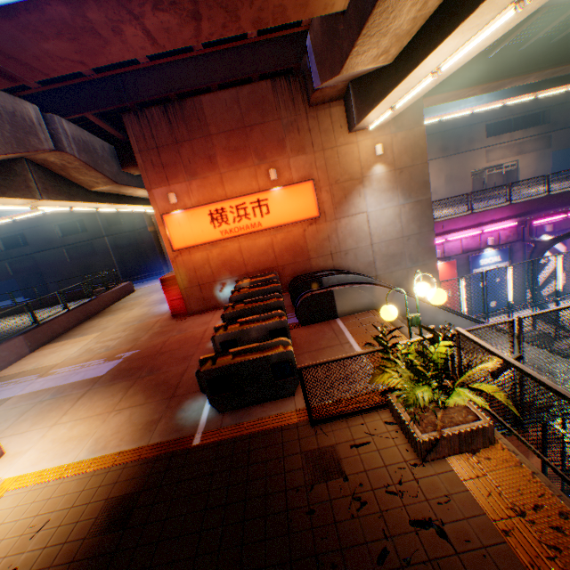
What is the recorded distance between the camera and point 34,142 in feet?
30.8

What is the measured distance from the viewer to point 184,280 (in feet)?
43.4

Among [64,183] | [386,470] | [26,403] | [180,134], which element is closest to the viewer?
[386,470]

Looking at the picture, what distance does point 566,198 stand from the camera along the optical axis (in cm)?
1775

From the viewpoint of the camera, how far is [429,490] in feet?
11.9

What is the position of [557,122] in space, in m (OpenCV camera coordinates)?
(34.73, -20.75, 36.38)

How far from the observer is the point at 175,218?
486 inches

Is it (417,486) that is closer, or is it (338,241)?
(417,486)

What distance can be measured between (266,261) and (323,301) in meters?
4.81

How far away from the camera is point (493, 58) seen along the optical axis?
14945 mm

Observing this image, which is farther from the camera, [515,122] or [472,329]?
[515,122]

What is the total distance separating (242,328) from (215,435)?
2.73 m

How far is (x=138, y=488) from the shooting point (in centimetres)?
466

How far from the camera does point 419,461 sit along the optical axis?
13.2 ft

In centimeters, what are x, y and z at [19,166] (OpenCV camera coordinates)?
(-965, -432, 1034)

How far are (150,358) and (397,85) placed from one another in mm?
11083

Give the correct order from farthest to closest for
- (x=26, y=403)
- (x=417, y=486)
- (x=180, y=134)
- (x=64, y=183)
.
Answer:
(x=64, y=183)
(x=180, y=134)
(x=26, y=403)
(x=417, y=486)

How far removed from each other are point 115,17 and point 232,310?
277 inches

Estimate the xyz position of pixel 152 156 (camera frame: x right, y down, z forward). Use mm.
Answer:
(-5514, -5366, 11883)

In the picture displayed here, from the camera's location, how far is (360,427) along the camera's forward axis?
15.9 ft

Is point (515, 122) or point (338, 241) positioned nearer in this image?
point (338, 241)

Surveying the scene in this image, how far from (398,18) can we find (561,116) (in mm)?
47788

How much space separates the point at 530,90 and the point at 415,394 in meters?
27.6
